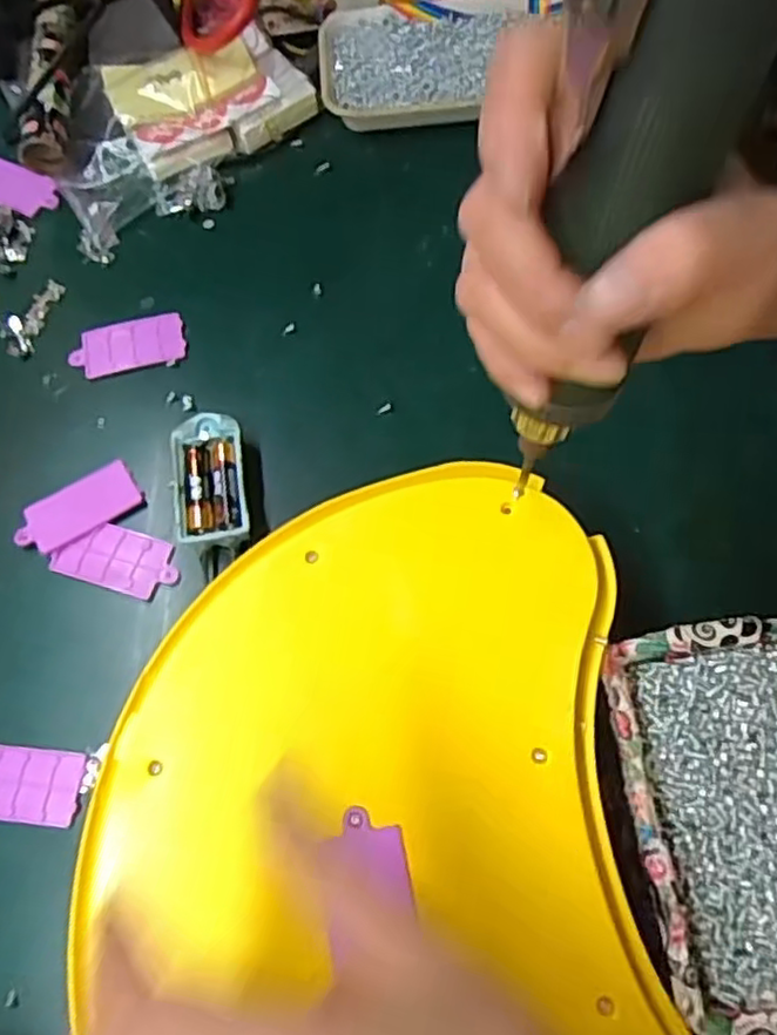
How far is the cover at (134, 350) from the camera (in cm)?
45.8
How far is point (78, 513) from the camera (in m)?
0.412
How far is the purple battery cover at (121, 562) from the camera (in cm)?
40.5
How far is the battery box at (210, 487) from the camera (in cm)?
41.1
